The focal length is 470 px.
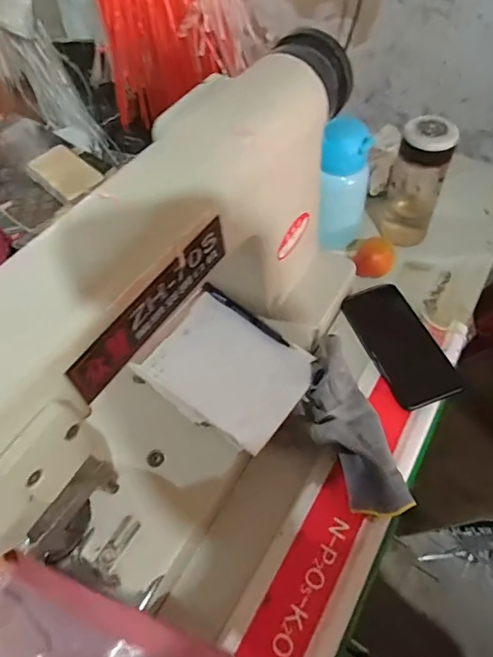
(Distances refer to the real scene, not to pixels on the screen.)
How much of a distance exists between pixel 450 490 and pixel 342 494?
0.704 m

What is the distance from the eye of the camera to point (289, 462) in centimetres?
50.4

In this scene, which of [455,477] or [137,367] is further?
[455,477]

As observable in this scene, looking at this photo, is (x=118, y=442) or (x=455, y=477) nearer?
(x=118, y=442)

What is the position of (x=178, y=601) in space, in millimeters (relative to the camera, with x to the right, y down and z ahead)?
(-62, 249, 441)

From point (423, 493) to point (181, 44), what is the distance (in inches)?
42.05

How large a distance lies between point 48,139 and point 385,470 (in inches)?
52.82

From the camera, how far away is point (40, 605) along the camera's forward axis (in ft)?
1.333

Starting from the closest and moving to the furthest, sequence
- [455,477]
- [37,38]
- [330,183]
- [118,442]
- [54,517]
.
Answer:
[54,517], [118,442], [330,183], [455,477], [37,38]

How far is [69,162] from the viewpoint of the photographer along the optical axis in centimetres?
123.9

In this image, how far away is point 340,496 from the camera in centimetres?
48.1

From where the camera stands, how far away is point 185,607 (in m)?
0.438

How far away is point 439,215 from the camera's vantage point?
2.322 ft

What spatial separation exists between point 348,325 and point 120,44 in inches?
26.93

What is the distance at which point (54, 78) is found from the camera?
1246 mm

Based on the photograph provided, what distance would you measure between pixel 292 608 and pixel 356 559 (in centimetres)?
7.4

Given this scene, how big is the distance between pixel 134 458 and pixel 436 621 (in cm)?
84.2

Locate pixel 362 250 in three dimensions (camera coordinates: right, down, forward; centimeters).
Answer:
(15.9, -10.7, 63.9)

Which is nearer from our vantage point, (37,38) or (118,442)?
(118,442)

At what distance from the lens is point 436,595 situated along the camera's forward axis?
0.998m

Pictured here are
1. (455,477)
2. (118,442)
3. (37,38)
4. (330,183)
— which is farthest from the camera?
(37,38)

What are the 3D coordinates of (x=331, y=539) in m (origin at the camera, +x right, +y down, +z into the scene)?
(0.083, 0.205, 0.466)

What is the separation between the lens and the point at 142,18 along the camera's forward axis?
0.813m
